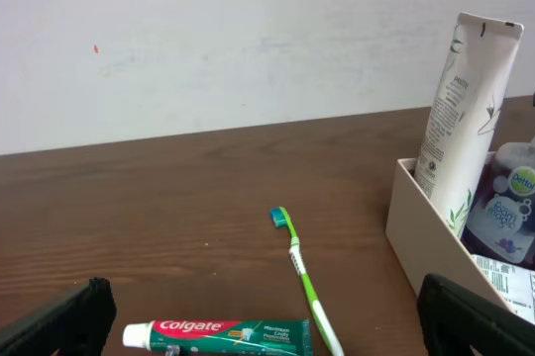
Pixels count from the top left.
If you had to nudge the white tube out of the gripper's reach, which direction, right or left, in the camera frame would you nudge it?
right
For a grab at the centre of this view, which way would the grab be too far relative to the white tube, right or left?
left
